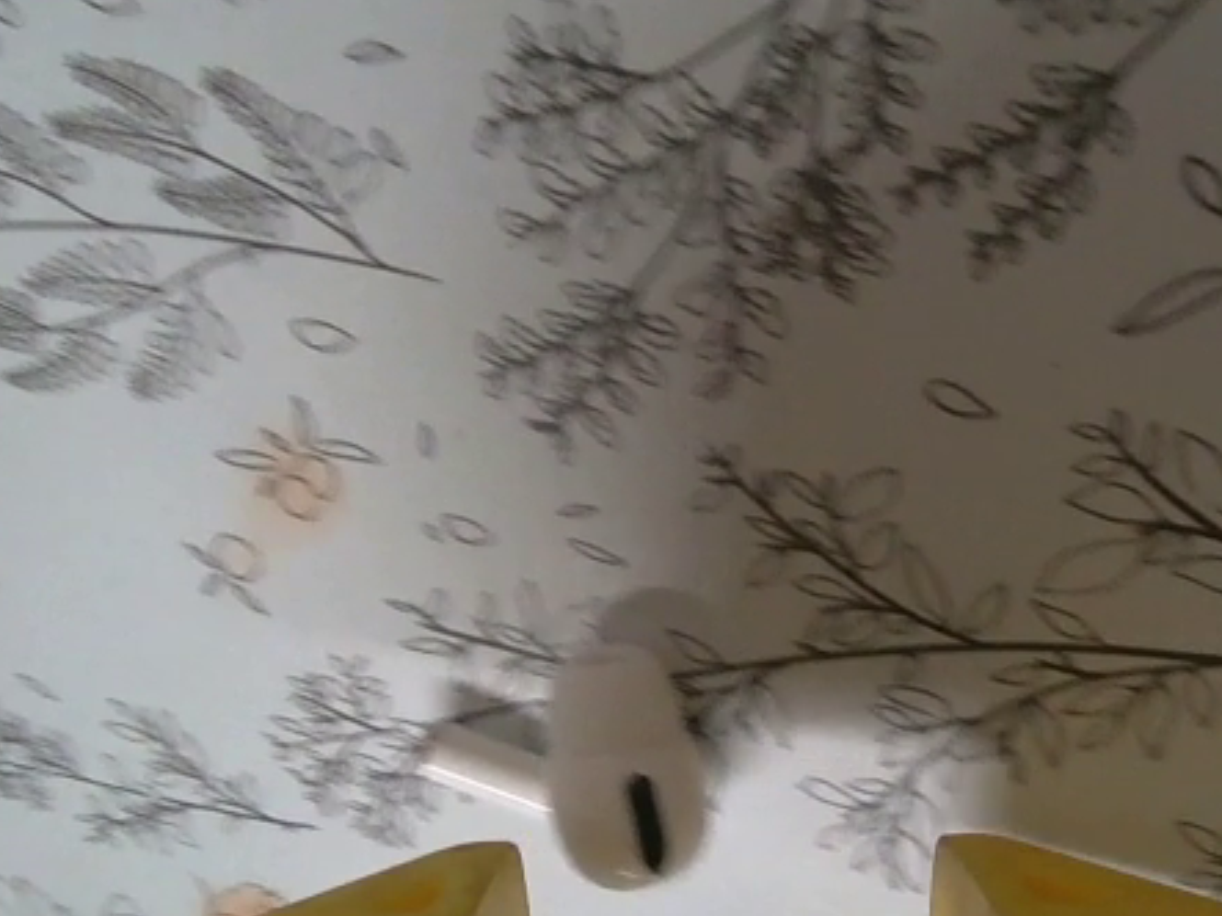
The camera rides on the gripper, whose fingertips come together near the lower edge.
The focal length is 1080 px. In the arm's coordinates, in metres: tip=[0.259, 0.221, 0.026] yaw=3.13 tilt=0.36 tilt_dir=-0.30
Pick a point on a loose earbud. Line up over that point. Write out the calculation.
Loose earbud: pixel (619, 768)
Where the gripper would land: (779, 787)
Error right in the image ~ -0.013 m
Error up in the image ~ 0.006 m
Image right, in the arm's axes = (cos(yaw), sin(yaw)) = (cos(3.13), sin(3.13)) = (-1.000, 0.012)
Image up, in the arm's axes = (-sin(yaw), cos(yaw)) = (-0.012, -1.000)
Move = error right * image right + error up * image up = -0.013 * (-1.000, 0.012) + 0.006 * (-0.012, -1.000) = (0.013, -0.006) m
Target = tip + move = (0.259, 0.221) + (0.013, -0.006) = (0.272, 0.215) m
Length of the move = sqrt(0.013**2 + (-0.006)**2) = 0.014 m
Already lined up (within 0.02 m)? 0.014 < 0.02, so yes
